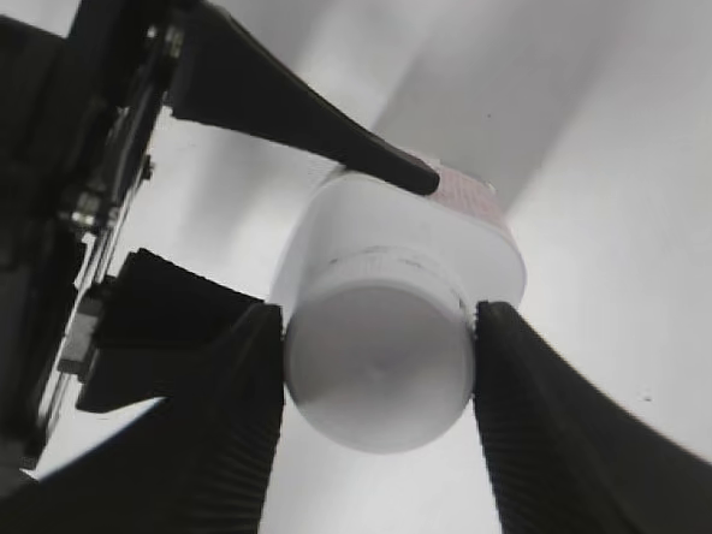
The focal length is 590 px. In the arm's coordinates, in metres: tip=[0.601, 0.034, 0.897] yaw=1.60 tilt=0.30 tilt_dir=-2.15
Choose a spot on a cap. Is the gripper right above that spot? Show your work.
Cap: at (377, 365)
Going straight down, the gripper lands at: (382, 347)
Gap right in the picture ≈ 0.000 m
Gap up in the picture ≈ -0.002 m
Picture right, in the arm's axes = (cos(yaw), sin(yaw)) = (cos(1.60), sin(1.60)) = (-0.029, 1.000)
Picture up, in the arm's axes = (-sin(yaw), cos(yaw)) = (-1.000, -0.029)
Move = gap right × picture right + gap up × picture up = 0.000 × (-0.029, 1.000) + (-0.002) × (-1.000, -0.029) = (0.002, 0.000) m
Target = tip + move = (0.601, 0.034) + (0.002, 0.000) = (0.603, 0.034) m
Distance to move = √(0.002² + 0.000²) = 0.002 m
Lined up (within 0.02 m)? 0.002 < 0.02, so yes
